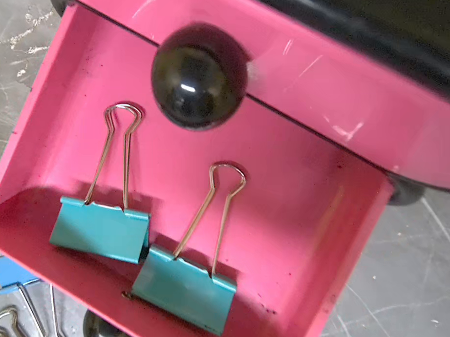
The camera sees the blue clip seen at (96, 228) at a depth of 17.7 cm.
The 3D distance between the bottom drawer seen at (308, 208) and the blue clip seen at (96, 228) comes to 11.3 cm.
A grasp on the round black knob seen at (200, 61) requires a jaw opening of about 2.8 cm.
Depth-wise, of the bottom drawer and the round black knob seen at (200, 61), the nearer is the round black knob.
